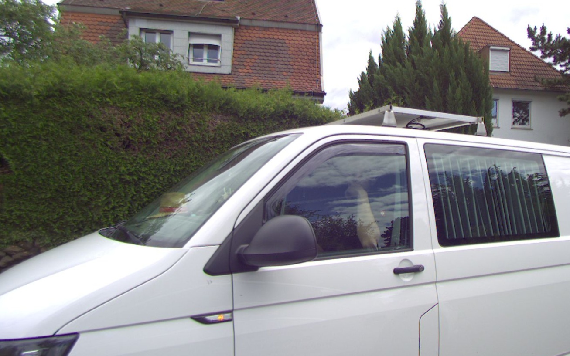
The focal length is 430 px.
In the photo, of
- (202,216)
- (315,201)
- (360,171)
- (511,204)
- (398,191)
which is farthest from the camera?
(315,201)

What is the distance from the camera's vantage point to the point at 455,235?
245 centimetres

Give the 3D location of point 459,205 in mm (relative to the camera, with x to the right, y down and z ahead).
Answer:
(1056, 157, 2517)

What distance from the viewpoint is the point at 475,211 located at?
2.57 m

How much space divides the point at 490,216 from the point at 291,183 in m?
1.48

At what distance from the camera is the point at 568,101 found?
2243cm

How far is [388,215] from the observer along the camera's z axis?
7.51 ft

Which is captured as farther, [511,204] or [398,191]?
[511,204]

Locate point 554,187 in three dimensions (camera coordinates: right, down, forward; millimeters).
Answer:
(1931, 61, 2914)

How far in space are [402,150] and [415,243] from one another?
1.66 ft

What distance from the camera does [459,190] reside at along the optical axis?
257 centimetres

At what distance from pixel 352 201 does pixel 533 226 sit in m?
1.37

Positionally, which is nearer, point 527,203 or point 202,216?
point 202,216

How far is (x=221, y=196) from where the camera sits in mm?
1860

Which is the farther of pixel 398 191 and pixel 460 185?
pixel 460 185

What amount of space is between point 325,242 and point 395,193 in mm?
548

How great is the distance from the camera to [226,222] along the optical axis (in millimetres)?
1851

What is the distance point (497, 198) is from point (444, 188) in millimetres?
489

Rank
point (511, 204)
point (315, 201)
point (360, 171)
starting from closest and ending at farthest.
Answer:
point (360, 171)
point (511, 204)
point (315, 201)

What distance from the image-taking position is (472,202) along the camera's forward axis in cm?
259

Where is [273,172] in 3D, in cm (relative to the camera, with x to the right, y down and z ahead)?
(-5, -2, 199)

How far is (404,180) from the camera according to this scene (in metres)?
2.33

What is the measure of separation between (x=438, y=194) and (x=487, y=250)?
17.3 inches
